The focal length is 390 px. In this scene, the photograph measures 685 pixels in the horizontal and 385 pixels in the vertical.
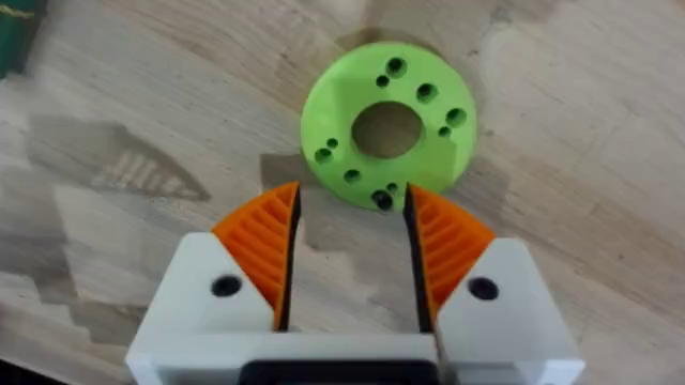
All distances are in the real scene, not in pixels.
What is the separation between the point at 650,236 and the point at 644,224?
0.011 m

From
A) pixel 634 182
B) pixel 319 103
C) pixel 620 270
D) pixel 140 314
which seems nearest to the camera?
pixel 319 103

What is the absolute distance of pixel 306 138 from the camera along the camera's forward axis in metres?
0.200

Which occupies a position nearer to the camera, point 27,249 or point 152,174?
point 152,174

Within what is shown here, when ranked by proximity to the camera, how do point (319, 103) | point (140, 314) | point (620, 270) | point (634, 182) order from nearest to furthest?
point (319, 103)
point (634, 182)
point (620, 270)
point (140, 314)

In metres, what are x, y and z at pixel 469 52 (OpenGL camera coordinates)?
(0.061, 0.067, -0.196)

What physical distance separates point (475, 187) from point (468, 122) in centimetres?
5.2

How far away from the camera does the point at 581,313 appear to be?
27.0cm

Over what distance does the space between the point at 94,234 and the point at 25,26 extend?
0.129 m

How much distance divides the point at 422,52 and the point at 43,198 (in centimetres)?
24.5

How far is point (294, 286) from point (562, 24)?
8.61 inches

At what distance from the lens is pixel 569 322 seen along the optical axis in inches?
10.77

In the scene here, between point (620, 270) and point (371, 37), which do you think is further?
point (620, 270)

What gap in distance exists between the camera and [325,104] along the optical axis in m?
0.191

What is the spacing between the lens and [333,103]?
19.1 cm

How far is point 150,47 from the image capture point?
20.1cm

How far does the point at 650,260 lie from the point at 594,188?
7.0 cm

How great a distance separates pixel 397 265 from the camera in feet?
0.846

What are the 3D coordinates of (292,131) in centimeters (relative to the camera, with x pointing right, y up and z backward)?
(-3.0, 3.1, -21.8)

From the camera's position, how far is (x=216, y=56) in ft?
0.663

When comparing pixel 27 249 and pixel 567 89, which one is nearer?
pixel 567 89

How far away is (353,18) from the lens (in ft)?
0.626

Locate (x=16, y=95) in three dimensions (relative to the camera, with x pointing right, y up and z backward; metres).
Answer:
(-0.183, 0.051, -0.216)
